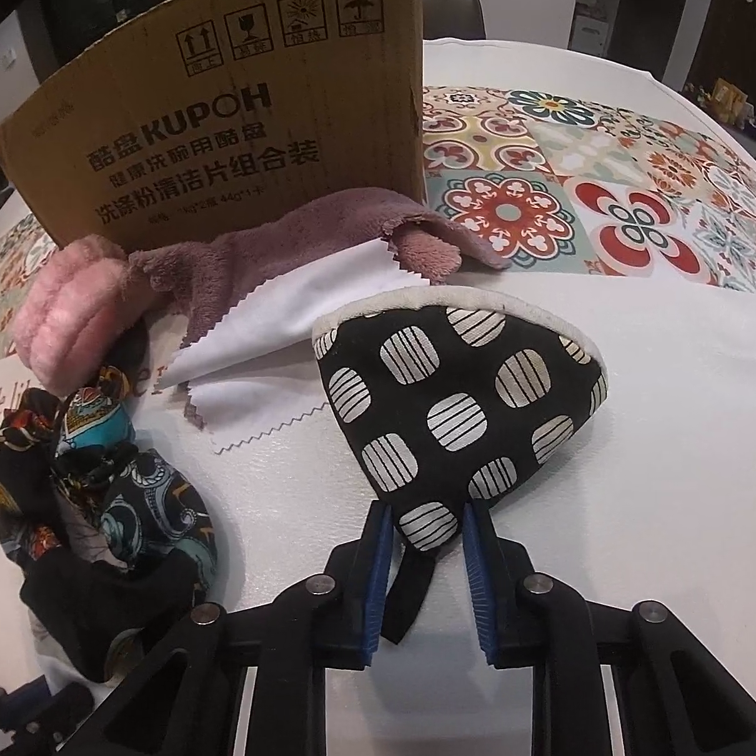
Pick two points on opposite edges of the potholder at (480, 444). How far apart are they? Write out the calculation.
Real size ~ 7.4 cm
Edge pixels: (365, 473), (587, 419)
Size in the image = sqrt((587 - 365)**2 + (473 - 419)**2) = 228 px
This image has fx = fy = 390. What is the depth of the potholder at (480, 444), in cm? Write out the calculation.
Depth = focal length * real size / size in the image = 390 * 7.4 / 228 = 12.7 cm
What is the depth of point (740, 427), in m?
0.15
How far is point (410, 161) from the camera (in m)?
0.15
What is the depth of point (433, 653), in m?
0.12
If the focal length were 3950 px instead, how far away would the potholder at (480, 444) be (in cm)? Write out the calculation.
Depth = focal length * real size / size in the image = 3950 * 7.4 / 228 = 128.2 cm
